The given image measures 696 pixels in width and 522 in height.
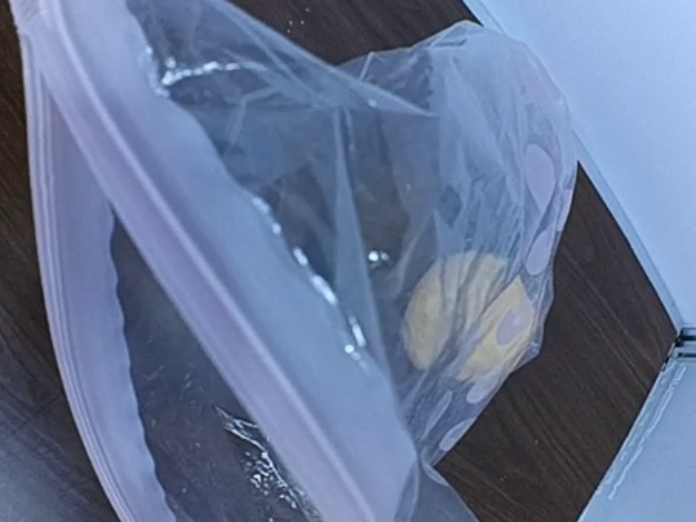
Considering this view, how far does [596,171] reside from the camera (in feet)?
1.48

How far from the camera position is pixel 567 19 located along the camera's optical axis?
37.0 cm

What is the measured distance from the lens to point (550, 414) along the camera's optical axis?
1.293 ft

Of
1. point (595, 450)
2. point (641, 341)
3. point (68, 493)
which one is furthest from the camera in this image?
point (641, 341)

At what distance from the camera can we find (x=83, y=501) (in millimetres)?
249

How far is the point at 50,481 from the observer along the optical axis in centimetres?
24.3

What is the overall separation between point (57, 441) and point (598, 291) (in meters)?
0.43

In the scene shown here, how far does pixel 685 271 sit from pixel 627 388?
139 mm

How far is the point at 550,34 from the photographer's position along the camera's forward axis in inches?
15.42

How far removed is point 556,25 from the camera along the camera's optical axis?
381mm

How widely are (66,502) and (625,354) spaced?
469 mm

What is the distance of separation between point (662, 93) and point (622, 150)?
7.6 cm

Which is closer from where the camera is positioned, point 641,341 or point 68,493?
point 68,493

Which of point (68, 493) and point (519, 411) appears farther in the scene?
point (519, 411)

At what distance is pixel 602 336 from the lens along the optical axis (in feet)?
1.40

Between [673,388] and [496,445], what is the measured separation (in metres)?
0.28

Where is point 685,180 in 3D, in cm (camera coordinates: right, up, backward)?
(30.0, 7.2, -39.4)

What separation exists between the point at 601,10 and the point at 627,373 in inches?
12.95

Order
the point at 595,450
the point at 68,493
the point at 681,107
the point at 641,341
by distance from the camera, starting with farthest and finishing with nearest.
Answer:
the point at 641,341 → the point at 595,450 → the point at 681,107 → the point at 68,493

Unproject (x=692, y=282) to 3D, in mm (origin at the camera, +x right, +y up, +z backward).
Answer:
(358, -23, -463)

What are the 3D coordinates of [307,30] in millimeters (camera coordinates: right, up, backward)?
(-29, 157, -331)

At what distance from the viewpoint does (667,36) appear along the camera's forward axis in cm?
31.9

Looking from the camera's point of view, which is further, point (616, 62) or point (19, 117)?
point (616, 62)
